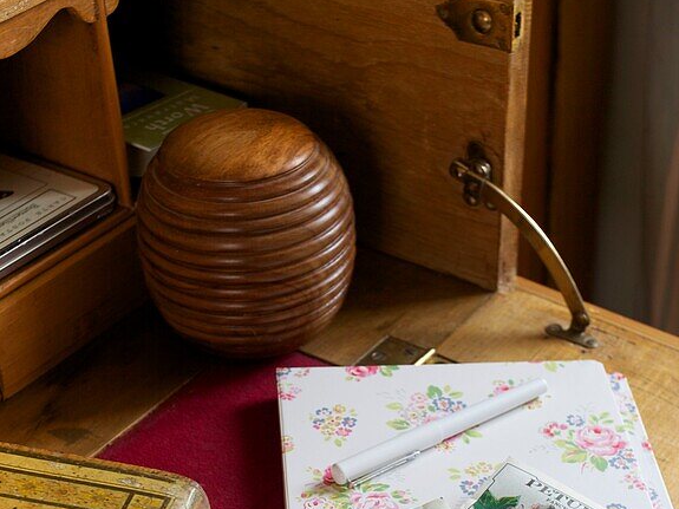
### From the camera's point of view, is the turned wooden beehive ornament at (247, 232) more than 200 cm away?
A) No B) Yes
A

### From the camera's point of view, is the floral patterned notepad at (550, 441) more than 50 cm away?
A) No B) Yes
B

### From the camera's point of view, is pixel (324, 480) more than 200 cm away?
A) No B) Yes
A

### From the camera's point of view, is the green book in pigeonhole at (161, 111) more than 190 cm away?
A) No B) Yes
A

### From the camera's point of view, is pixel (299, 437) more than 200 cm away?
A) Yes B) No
B

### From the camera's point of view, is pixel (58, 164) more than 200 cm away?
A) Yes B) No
B

